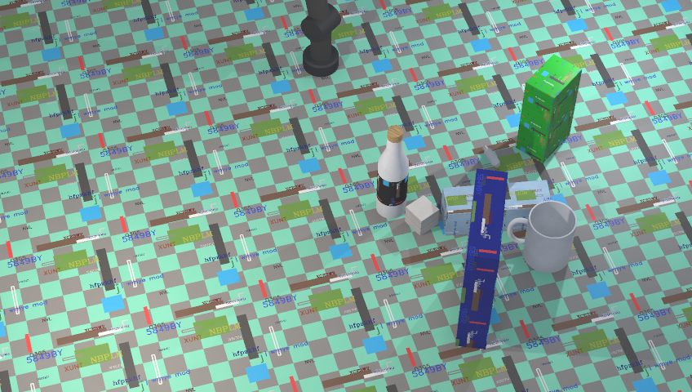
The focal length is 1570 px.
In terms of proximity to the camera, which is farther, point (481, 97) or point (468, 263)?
point (481, 97)

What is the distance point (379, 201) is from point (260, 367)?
0.428 meters

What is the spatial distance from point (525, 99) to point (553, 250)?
325mm

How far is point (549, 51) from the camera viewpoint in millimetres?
3413

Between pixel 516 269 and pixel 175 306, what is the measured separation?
0.662 meters

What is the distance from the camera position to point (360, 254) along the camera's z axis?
10.056ft

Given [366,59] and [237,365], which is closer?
[237,365]

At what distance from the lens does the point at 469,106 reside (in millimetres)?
3310

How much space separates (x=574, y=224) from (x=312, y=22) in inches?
27.45

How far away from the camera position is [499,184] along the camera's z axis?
2811 millimetres

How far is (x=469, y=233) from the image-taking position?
2741mm

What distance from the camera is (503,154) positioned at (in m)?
3.228

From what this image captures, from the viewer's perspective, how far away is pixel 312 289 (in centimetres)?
301.2

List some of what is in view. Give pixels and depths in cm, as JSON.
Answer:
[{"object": "box", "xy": [547, 108], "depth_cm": 309.1}, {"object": "bottle", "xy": [392, 176], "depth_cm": 301.8}]

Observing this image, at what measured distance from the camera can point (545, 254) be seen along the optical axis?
2.999m

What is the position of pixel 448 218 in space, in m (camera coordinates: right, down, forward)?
(0.199, 0.044, 3.053)

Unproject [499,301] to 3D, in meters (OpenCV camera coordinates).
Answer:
(0.294, 0.202, 3.000)
